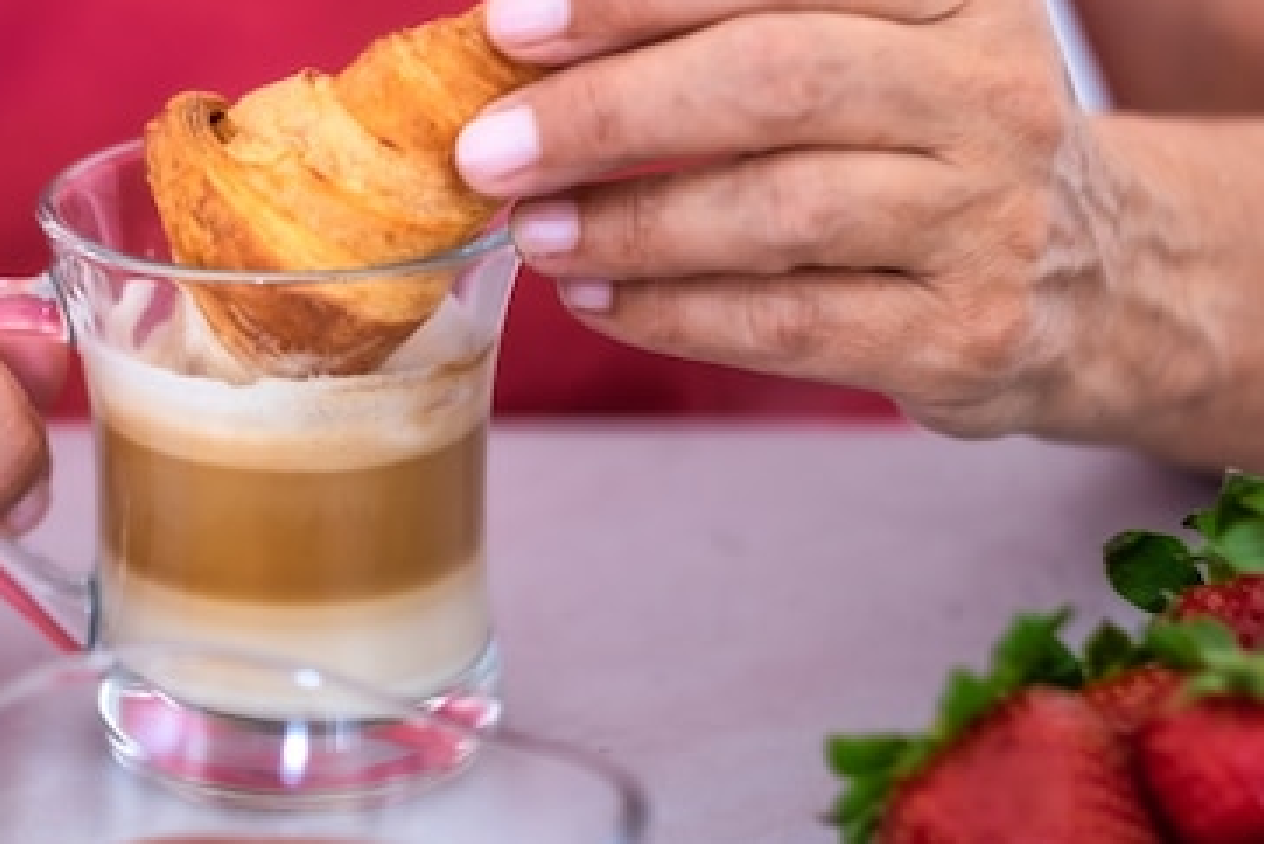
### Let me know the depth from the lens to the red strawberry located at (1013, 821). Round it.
26 in.

